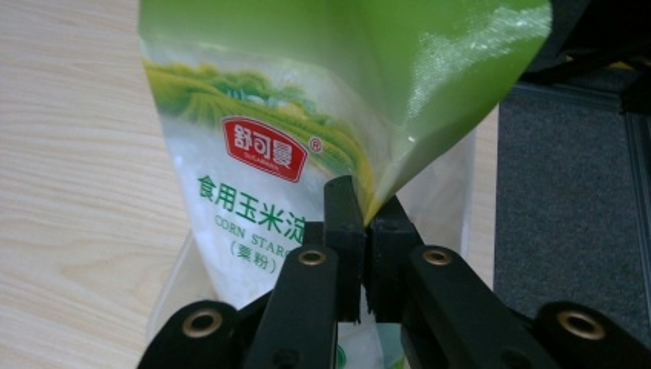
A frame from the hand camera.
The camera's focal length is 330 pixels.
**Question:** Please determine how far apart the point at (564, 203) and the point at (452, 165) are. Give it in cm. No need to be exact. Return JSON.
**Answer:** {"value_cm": 88}

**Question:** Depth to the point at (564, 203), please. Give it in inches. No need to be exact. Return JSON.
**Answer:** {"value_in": 37}

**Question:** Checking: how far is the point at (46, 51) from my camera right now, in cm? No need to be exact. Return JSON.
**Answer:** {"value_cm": 35}

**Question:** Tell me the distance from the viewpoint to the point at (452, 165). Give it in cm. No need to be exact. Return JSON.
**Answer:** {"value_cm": 27}

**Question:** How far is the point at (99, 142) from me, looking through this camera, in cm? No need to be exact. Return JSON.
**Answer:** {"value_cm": 29}

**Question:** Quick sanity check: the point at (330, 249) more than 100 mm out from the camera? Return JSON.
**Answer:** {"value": false}

